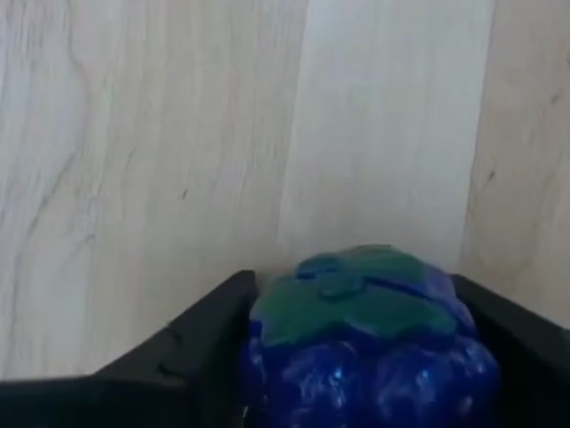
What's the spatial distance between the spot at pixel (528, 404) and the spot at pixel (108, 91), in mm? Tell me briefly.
~111 millimetres
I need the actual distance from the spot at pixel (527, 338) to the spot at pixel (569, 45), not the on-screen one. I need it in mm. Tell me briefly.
It comes to 73 millimetres.
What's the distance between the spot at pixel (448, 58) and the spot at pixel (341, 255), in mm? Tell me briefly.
Close to 55 millimetres.
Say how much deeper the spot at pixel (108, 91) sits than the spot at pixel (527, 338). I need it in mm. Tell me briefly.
by 41 millimetres
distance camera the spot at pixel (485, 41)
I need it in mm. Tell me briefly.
Roughly 101 millimetres.
